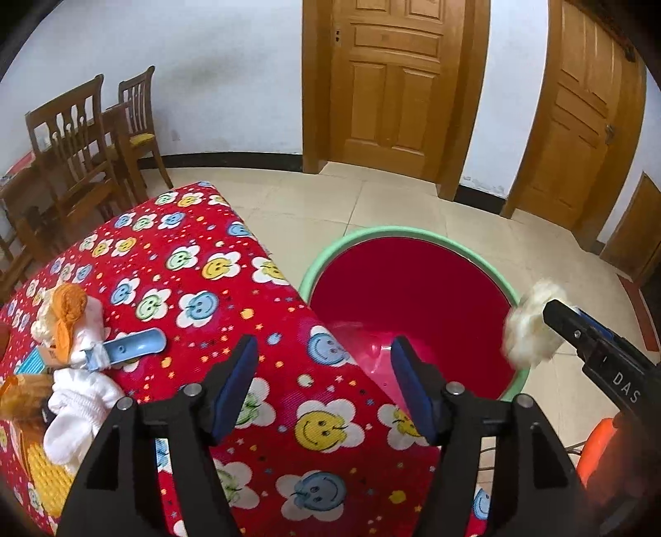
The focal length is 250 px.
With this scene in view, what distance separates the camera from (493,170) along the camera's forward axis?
1180 mm

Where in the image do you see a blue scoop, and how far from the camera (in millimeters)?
(132, 351), 143 millimeters

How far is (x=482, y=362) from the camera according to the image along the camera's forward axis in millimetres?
253

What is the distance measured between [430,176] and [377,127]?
19.05 inches

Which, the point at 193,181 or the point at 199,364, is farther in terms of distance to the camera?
the point at 193,181

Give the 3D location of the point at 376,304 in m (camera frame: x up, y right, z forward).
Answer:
(-0.046, 0.073, 0.368)

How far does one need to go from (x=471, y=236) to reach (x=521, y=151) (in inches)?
25.10

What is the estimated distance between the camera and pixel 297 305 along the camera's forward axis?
0.622 ft

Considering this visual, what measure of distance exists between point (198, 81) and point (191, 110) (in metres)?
0.24

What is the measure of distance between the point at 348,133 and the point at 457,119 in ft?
2.38

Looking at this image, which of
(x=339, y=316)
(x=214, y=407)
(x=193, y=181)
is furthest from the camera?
(x=193, y=181)

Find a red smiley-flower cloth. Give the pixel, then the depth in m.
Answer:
(174,281), 0.203 m

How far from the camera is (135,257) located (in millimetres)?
226

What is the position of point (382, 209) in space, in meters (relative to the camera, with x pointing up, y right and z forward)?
(0.336, 0.289, 1.296)

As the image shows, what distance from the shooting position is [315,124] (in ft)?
4.39

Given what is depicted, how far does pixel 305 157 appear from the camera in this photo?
58.80 inches

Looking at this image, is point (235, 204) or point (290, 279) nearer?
point (290, 279)

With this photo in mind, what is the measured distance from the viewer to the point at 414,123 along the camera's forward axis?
1332 millimetres

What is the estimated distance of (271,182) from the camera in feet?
4.89

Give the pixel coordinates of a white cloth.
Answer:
[79,409]
